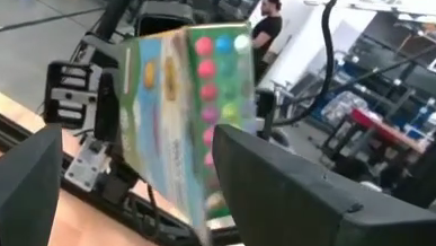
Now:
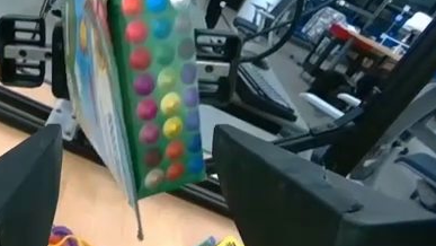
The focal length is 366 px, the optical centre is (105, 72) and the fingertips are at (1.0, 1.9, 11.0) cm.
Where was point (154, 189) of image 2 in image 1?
[214, 212]
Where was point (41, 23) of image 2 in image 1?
[87, 70]
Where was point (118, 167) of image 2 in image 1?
[180, 191]
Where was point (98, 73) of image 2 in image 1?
[166, 105]
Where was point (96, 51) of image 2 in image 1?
[165, 85]
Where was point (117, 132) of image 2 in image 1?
[184, 156]
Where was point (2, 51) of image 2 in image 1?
[50, 92]
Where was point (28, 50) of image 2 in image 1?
[74, 93]
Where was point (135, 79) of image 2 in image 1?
[204, 109]
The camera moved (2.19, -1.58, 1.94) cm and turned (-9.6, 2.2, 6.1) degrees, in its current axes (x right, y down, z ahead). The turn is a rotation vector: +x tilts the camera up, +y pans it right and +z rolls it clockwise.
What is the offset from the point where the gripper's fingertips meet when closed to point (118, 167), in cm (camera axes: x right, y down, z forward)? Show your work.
Same point in image 1: (180, 191)
Lens distortion: small
Corrected for the turn = (180, 191) rotated by (9.6, -2.2, -6.1) degrees = (171, 118)
Parallax in x = 171 - 118 = 53 px
Pixels from centre = 171 - 105 = 66 px
Depth = (focal length · move right - pixels from centre · move ahead) / parallax = (366 · 2.19 - 66 · 1.94) / 53 = (801.54 - 128.04) / 53 = 673.5 / 53 = 12.7 cm
Right of the camera = (x - centre x) · depth / focal length = (118 - 105) · 12.7 / 366 = 0.5 cm
Down from the camera = (y - centre y) · depth / focal length = (167 - 72) · 12.7 / 366 = 3.3 cm
Offset = (right, down, depth) - fingertips = (0.5, 3.3, 12.7) - (1.0, 1.9, 11.0) = (-0.5, 1.4, 1.7) cm
Is that point where the fingertips would close? no
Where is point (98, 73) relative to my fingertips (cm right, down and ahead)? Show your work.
Same point in image 1: (166, 105)
Lens distortion: small
Corrected for the turn = (166, 105) rotated by (9.6, -2.2, -6.1) degrees = (152, 38)
Parallax in x = 152 - 98 = 54 px
Pixels from centre = 152 - 105 = 47 px
Depth = (focal length · move right - pixels from centre · move ahead) / parallax = (366 · 2.19 - 47 · 1.94) / 54 = (801.54 - 91.18) / 54 = 710.36 / 54 = 13.2 cm
Right of the camera = (x - centre x) · depth / focal length = (98 - 105) · 13.2 / 366 = -0.3 cm
Down from the camera = (y - centre y) · depth / focal length = (73 - 72) · 13.2 / 366 = 0.0 cm
Offset = (right, down, depth) - fingertips = (-0.3, 0.0, 13.2) - (1.0, 1.9, 11.0) = (-1.3, -1.9, 2.2) cm
Is that point where the fingertips would close? no
